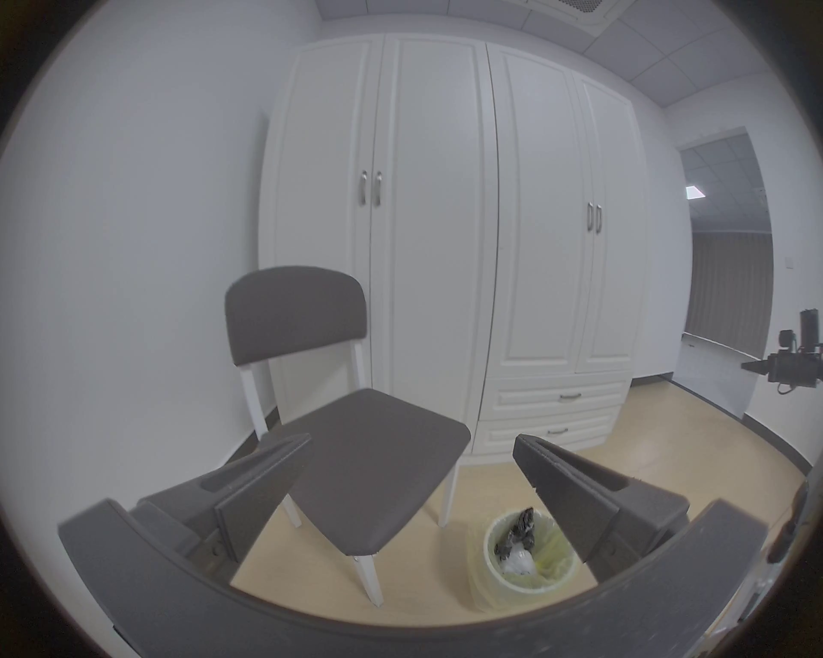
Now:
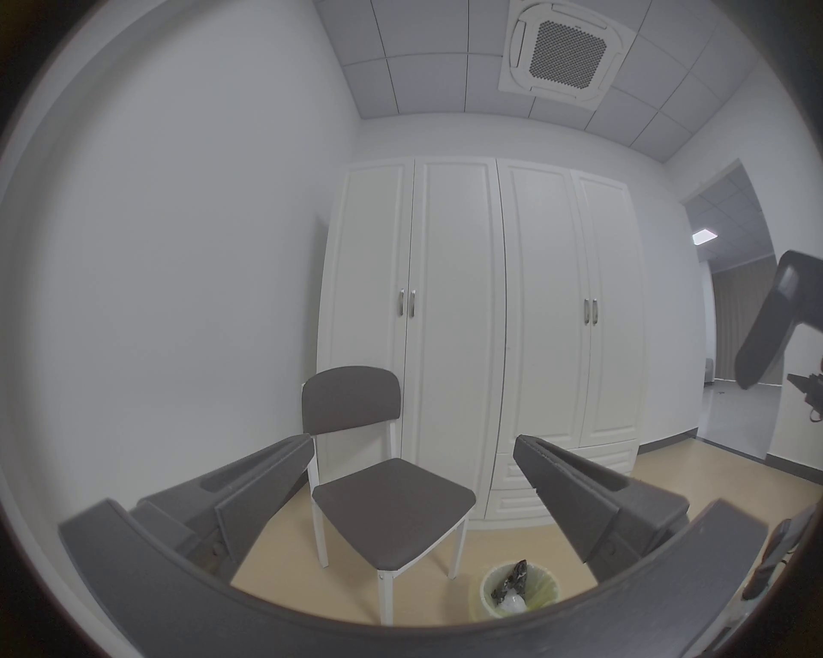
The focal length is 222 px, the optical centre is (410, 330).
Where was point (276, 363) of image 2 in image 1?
[214, 287]
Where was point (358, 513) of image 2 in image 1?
[317, 467]
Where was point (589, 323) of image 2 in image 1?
[592, 231]
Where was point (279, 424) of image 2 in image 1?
[228, 363]
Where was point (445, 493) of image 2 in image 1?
[431, 429]
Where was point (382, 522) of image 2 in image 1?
[350, 479]
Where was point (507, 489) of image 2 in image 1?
[497, 420]
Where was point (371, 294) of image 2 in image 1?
[325, 183]
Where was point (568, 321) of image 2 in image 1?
[569, 224]
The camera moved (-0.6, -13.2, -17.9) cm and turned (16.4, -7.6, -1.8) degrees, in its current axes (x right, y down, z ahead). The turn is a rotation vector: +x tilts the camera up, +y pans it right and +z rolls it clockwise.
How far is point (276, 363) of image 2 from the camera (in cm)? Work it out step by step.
In image 1: (214, 287)
Lens distortion: too large to triangulate
Depth ≈ 96.0 cm
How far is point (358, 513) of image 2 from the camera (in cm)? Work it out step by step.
In image 1: (317, 467)
Lens distortion: too large to triangulate
Depth ≈ 47.5 cm
